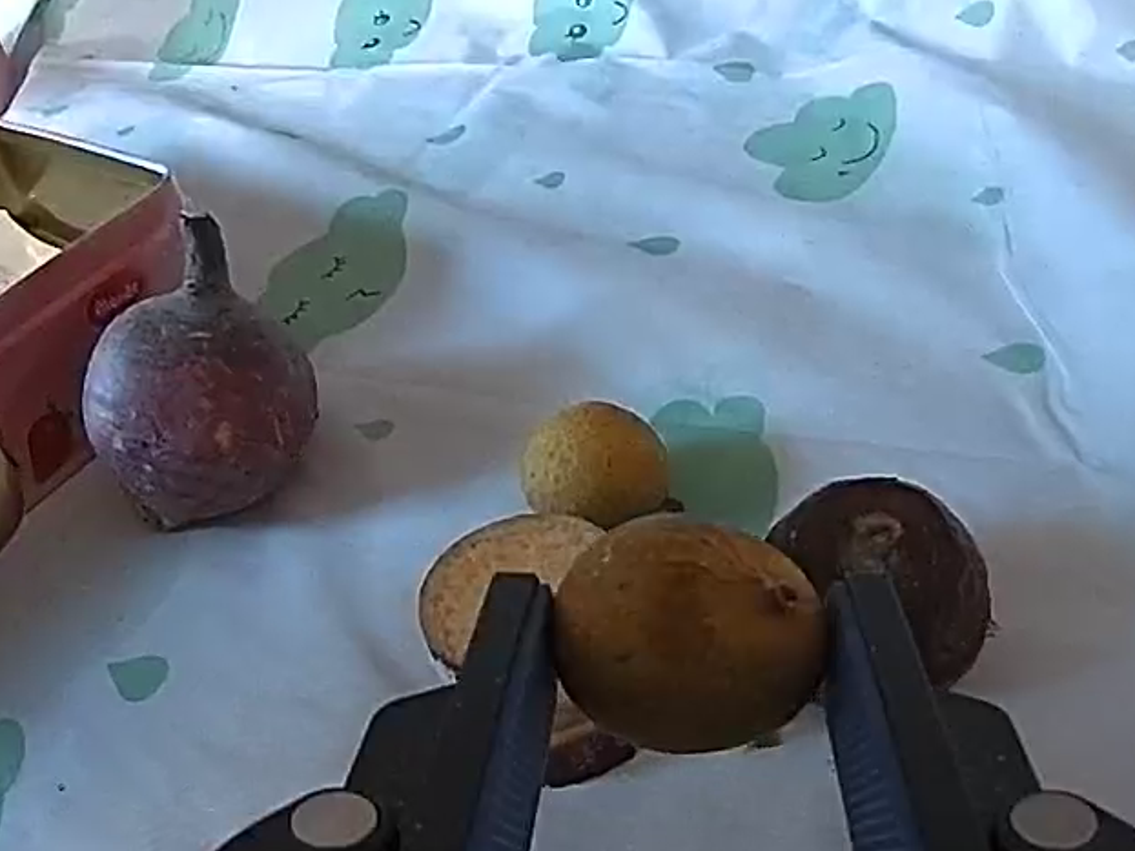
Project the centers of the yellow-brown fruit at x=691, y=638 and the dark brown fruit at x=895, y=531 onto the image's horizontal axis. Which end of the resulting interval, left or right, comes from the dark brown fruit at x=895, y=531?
Right

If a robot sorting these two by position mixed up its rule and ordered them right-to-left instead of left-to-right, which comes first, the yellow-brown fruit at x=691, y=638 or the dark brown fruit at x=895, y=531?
The dark brown fruit

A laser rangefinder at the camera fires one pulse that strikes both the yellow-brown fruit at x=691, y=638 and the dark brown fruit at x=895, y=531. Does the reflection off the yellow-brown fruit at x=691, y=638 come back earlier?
Yes

